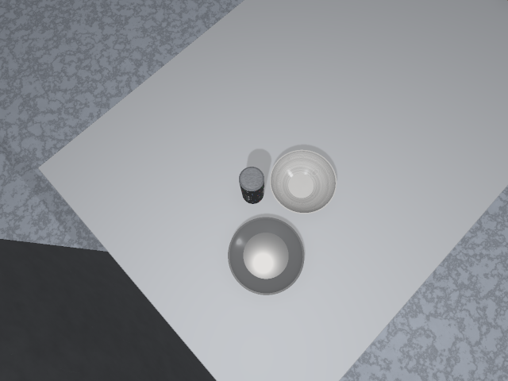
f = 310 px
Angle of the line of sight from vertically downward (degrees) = 14
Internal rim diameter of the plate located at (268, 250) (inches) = 7
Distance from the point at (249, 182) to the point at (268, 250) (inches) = 7
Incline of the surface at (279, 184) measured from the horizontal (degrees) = 38
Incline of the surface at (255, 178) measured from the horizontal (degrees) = 0
